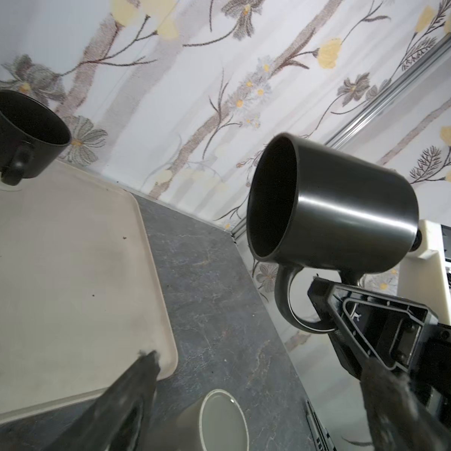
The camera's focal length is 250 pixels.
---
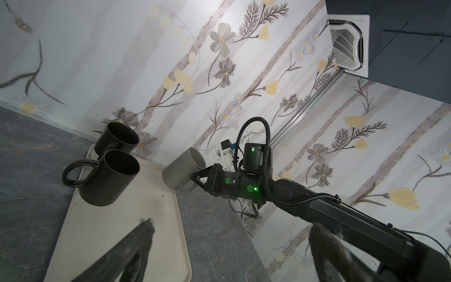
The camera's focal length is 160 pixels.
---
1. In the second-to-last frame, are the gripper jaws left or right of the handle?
right
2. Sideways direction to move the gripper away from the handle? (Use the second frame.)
right
